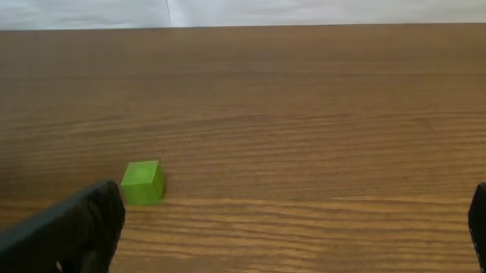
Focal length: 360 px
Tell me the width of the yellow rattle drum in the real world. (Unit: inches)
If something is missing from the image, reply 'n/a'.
n/a
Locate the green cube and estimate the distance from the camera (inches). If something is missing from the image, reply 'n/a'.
<142, 183>, 11.6 inches
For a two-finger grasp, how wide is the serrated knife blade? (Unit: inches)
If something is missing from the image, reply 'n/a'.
n/a
